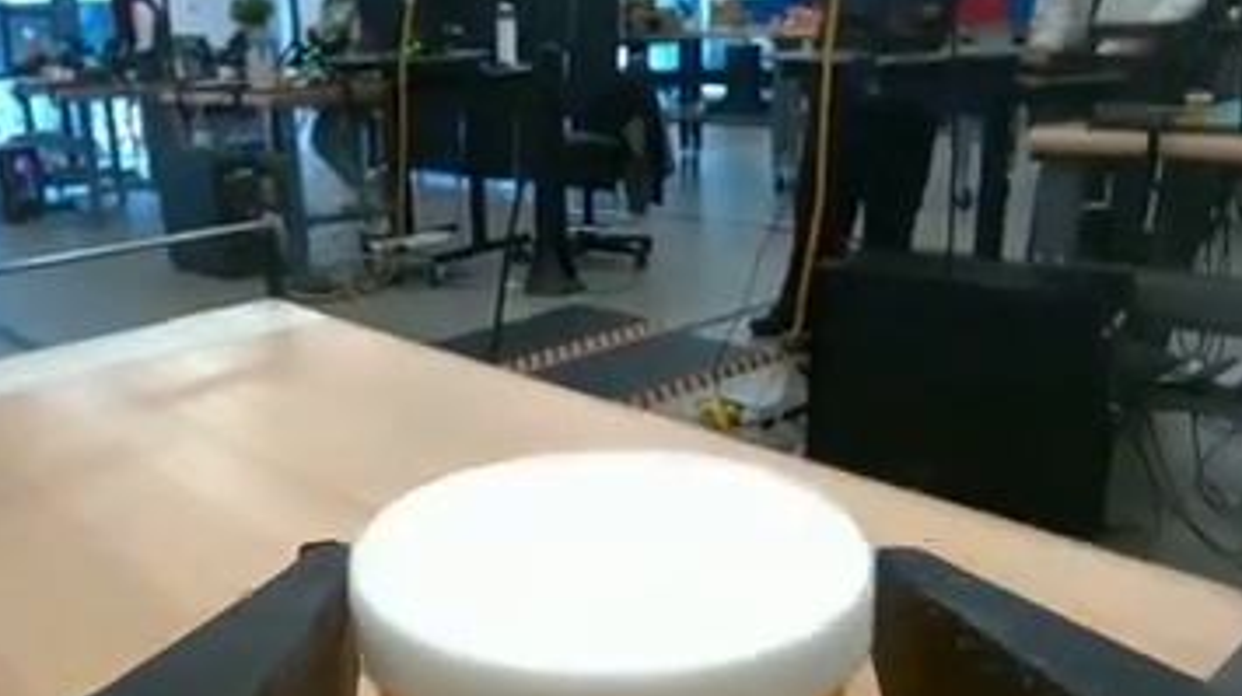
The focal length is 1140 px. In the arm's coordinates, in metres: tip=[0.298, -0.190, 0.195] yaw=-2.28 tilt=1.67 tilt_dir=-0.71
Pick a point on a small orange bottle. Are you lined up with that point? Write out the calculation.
Small orange bottle: at (614, 599)
Spot straight below the gripper: (635, 585)
Offset right in the picture ≈ -0.003 m
Offset up in the picture ≈ -0.018 m
Picture right, in the arm's axes = (cos(yaw), sin(yaw)) = (cos(-2.28), sin(-2.28)) = (-0.651, -0.759)
Picture up, in the arm's axes = (-sin(yaw), cos(yaw)) = (0.759, -0.651)
Move = offset right * picture right + offset up * picture up = -0.003 * (-0.651, -0.759) + (-0.018) * (0.759, -0.651) = (-0.012, 0.014) m
Goal = tip + move = (0.298, -0.190) + (-0.012, 0.014) = (0.286, -0.176) m
Length of the move = sqrt((-0.012)^2 + 0.014^2) = 0.018 m
Lined up (within 0.02 m)? 0.018 < 0.02, so yes
